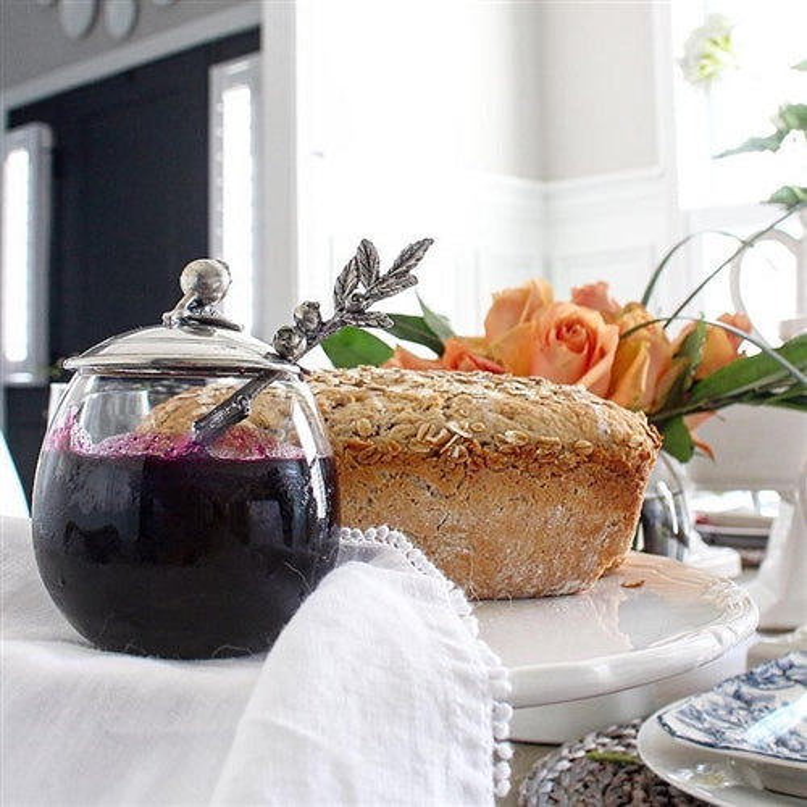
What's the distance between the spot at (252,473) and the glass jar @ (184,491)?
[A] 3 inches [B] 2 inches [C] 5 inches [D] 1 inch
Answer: [D]
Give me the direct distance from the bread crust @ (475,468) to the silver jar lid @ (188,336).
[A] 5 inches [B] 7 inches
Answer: [B]
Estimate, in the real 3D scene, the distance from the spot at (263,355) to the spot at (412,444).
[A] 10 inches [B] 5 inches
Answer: [B]
